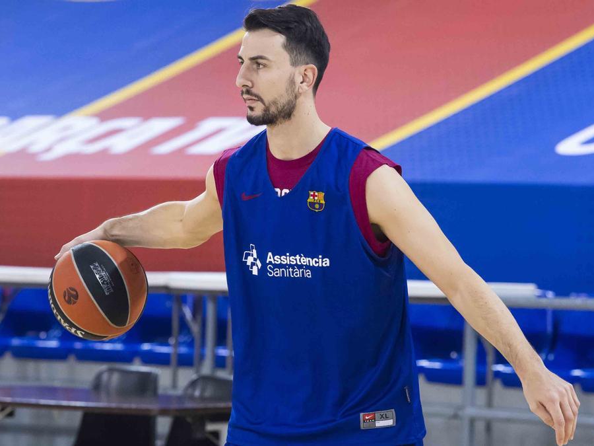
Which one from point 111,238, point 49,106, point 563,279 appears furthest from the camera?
point 49,106

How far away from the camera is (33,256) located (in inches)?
596

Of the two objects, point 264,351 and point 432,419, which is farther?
point 432,419

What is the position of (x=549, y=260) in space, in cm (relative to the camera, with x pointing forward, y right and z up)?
(1274, 152, -22)

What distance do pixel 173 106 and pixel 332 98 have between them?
1.42 m

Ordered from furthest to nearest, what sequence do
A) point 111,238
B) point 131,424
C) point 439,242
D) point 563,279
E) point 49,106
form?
point 49,106 → point 563,279 → point 131,424 → point 111,238 → point 439,242

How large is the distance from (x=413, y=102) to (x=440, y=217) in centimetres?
139

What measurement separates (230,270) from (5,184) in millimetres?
10362

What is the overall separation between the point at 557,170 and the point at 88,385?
3.37 meters

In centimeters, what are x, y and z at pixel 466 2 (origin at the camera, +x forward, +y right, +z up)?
(1487, 119, 154)

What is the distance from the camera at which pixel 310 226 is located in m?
4.64

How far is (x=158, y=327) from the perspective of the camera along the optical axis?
15.0 metres

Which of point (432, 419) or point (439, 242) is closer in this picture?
point (439, 242)

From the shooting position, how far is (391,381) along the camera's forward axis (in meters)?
4.66

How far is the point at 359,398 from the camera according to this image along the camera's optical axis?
4.58 metres

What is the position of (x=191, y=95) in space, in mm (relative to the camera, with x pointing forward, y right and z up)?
(15451, -766, 927)

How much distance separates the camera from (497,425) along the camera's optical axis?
509 inches

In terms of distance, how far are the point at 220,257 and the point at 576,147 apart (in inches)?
104

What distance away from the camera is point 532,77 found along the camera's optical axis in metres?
13.8

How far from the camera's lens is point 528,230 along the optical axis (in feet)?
41.9

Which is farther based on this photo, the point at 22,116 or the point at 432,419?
the point at 22,116

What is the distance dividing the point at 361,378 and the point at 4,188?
35.0 feet

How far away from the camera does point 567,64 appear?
542 inches
